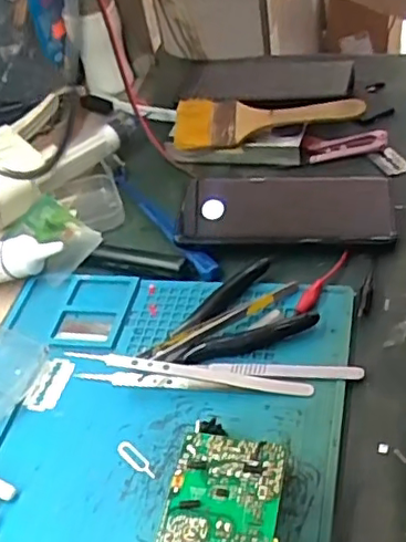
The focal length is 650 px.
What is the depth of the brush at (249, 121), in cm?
56.7
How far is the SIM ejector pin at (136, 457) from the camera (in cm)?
38.4
